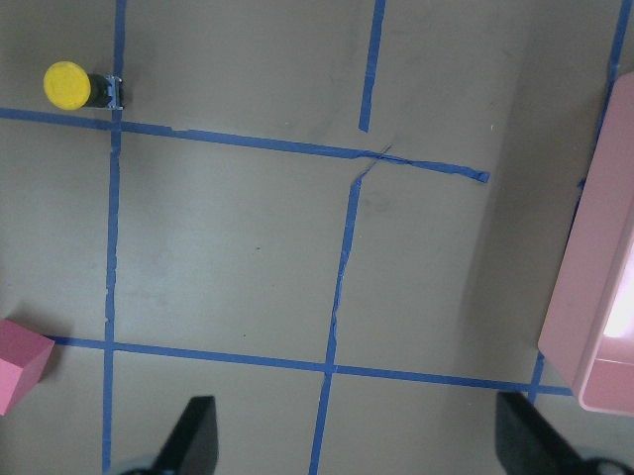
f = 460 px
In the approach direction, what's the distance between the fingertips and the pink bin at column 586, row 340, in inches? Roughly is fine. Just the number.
10
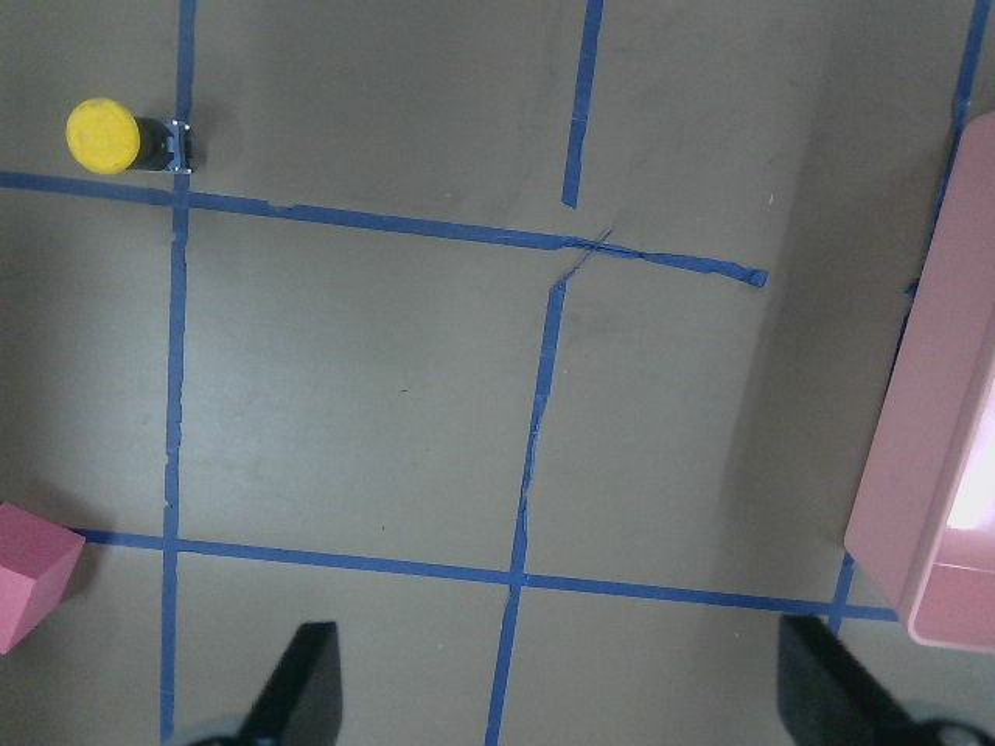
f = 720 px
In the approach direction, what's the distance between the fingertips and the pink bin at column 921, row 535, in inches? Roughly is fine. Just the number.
10
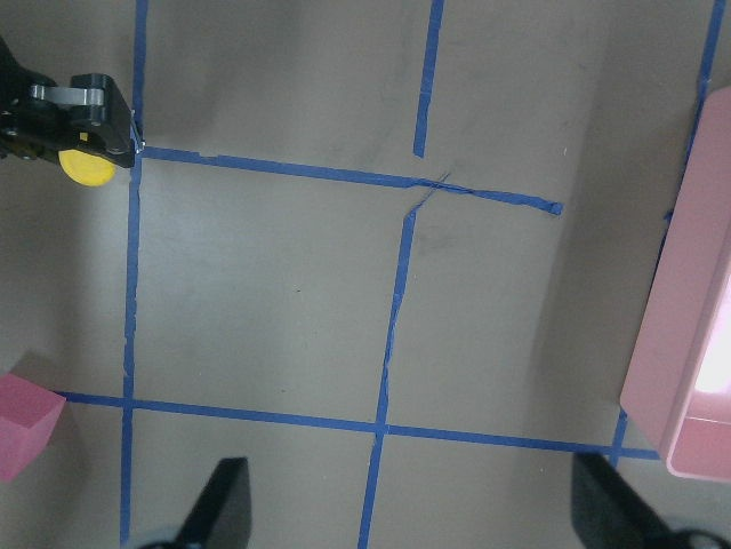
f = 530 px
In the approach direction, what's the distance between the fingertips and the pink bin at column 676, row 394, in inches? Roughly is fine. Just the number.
10
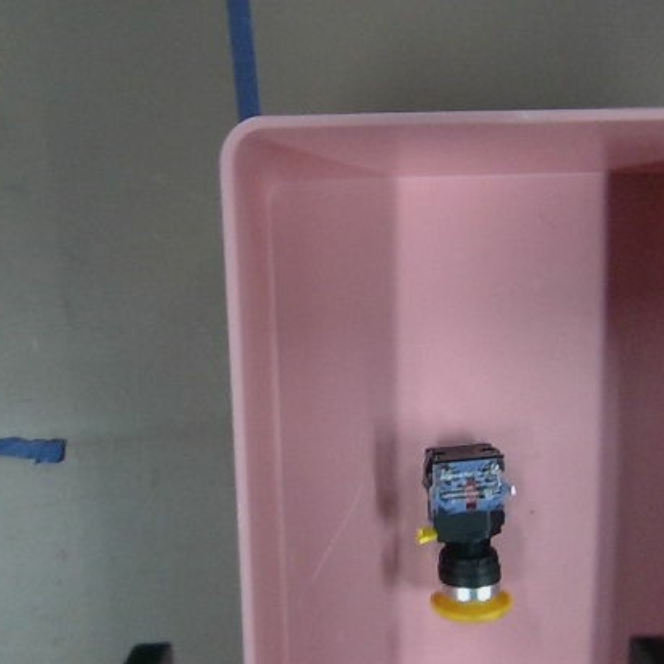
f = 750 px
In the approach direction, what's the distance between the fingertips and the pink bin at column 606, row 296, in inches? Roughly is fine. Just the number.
8
